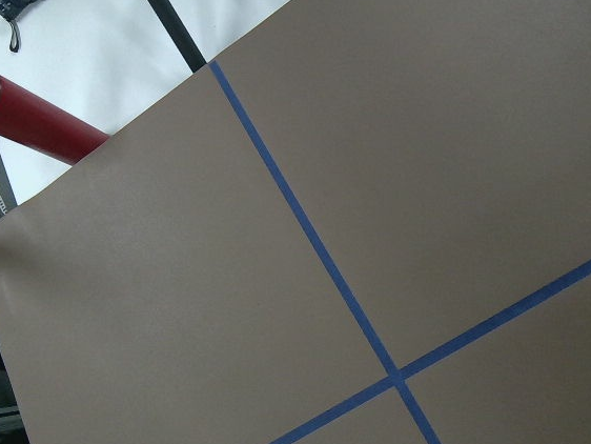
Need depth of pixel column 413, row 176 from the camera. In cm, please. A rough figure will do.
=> 47 centimetres
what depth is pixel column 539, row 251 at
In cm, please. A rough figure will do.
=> 42 centimetres
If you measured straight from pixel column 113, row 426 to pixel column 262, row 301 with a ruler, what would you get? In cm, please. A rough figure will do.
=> 21 centimetres
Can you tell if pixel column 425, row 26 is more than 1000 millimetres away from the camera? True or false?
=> false
